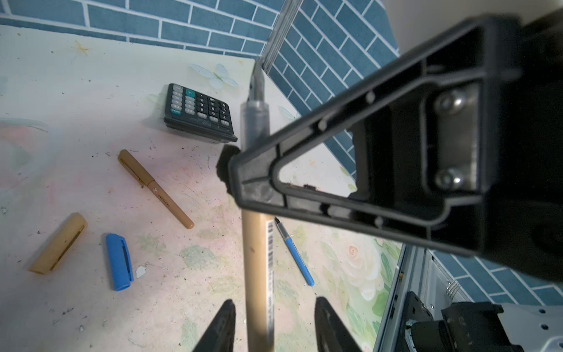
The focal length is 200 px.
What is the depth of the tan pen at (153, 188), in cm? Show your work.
Real span ≈ 13.9 cm
Opposite edges: (119, 152), (191, 228)
Span in pixels = √((191 − 119)² + (228 − 152)²) = 105 px
Distance = focal length × real span / span in pixels = 200 × 13.9 / 105 = 26.5 cm
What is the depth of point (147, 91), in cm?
36.2
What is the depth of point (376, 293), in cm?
40.3
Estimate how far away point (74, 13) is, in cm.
32.9
